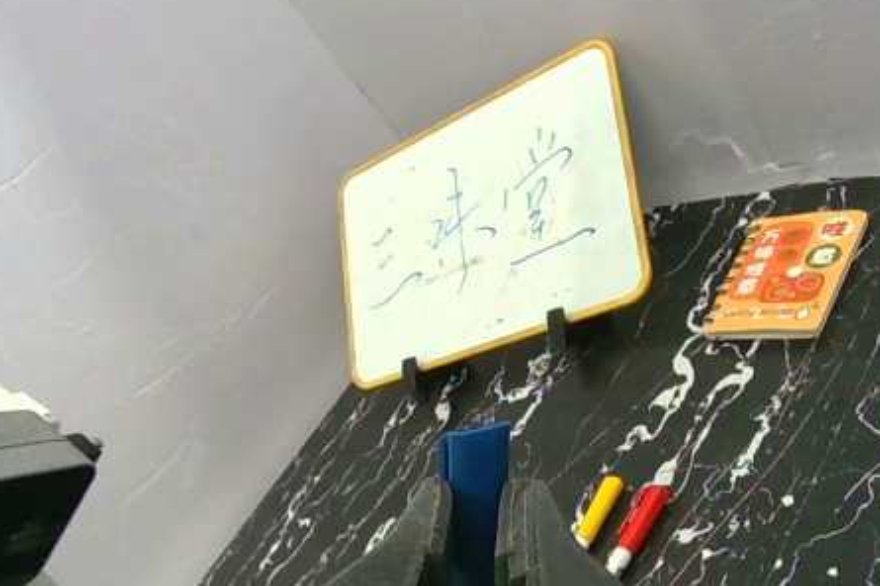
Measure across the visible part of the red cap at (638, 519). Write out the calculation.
Real span ≈ 4.0 cm
Edge pixels: (622, 545), (660, 486)
Apparent span = √((660 - 622)² + (545 - 486)²) = 70 px
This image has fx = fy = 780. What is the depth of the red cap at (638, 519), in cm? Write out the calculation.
Depth = focal length · real span / apparent span = 780 · 4.0 / 70 = 44.6 cm
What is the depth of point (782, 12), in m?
0.496
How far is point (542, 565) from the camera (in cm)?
9.7
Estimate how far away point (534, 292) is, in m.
0.590
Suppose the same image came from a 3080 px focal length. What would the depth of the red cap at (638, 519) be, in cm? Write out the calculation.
Depth = focal length · real span / apparent span = 3080 · 4.0 / 70 = 176.0 cm
